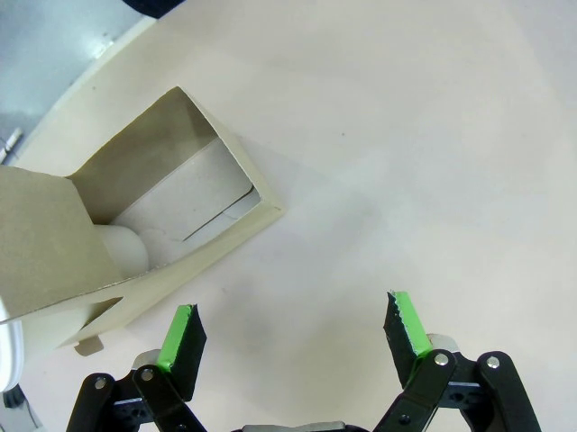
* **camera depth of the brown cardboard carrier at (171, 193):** 26 cm
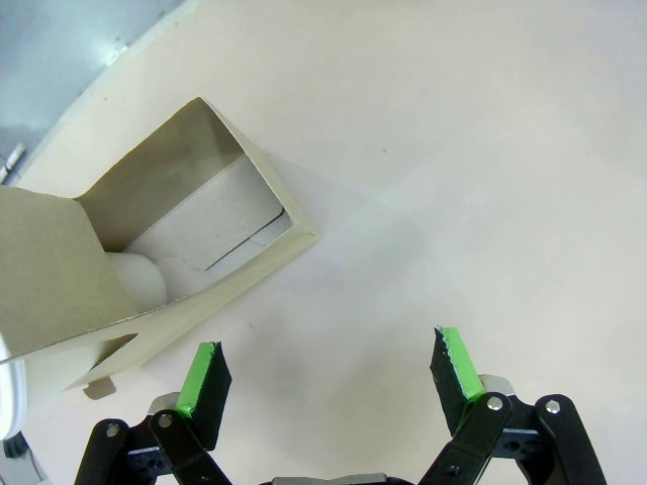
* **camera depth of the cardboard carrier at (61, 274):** 12 cm
